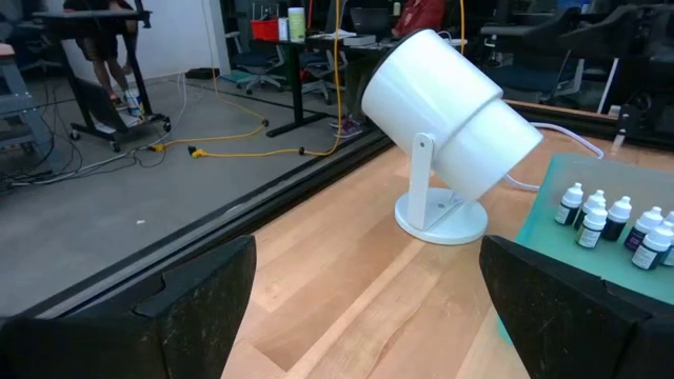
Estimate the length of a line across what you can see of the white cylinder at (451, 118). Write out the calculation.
Physical size ≈ 14.8 cm
Opposite edges: (383, 59), (509, 169)
Size in the image = √((509 - 383)² + (169 - 59)²) = 167 px
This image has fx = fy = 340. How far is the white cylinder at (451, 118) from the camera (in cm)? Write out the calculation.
Distance from the camera = focal length × physical size / size in the image = 340 × 14.8 / 167 = 30.1 cm
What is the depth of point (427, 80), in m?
0.30
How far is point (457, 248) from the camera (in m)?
0.35
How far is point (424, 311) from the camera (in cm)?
28.4
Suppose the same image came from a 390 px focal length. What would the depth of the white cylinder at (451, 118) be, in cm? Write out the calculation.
Distance from the camera = focal length × physical size / size in the image = 390 × 14.8 / 167 = 34.6 cm
